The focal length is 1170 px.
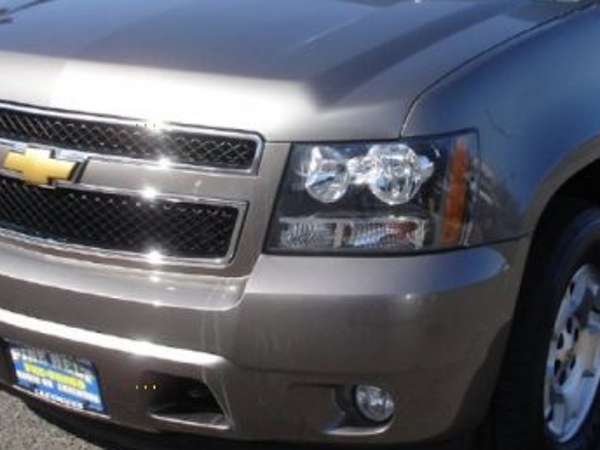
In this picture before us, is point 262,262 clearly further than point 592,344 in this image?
No

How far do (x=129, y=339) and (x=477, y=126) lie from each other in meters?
0.97

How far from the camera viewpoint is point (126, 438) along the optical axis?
10.1 feet

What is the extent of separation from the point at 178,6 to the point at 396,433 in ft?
4.61

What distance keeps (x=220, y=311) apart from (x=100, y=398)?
473mm

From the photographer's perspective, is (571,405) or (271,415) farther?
(571,405)

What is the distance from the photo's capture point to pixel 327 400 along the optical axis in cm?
278

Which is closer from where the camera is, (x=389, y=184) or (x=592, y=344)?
(x=389, y=184)

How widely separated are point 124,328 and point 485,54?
1.12 metres

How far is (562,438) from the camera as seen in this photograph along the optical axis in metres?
3.36

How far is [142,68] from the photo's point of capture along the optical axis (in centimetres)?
288

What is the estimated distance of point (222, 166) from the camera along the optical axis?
2.75 m

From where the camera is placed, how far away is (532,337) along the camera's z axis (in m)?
3.00

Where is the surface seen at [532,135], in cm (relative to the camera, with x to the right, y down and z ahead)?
(59, -23, 294)

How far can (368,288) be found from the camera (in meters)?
2.66

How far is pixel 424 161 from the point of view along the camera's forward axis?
2.72 m

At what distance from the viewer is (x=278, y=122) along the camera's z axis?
8.92ft

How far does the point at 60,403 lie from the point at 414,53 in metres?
1.28

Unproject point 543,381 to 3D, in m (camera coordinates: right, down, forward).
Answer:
(0.64, 0.41, 3.10)

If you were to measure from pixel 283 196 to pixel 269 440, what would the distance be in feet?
2.00

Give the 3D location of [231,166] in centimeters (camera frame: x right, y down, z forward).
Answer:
(-16, -14, 274)
